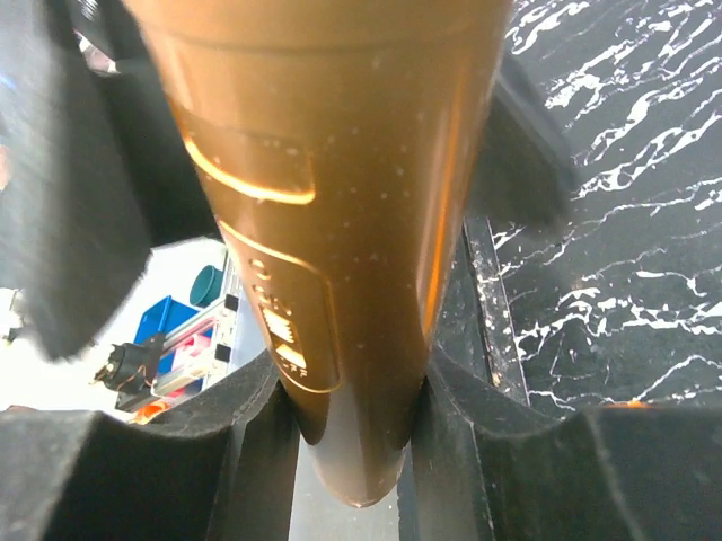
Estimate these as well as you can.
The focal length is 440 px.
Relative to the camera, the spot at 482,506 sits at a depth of 61 millimetres.
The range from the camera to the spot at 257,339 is 768 millimetres.
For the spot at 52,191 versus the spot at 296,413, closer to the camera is the spot at 52,191.
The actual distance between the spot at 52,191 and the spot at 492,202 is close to 75 millimetres.
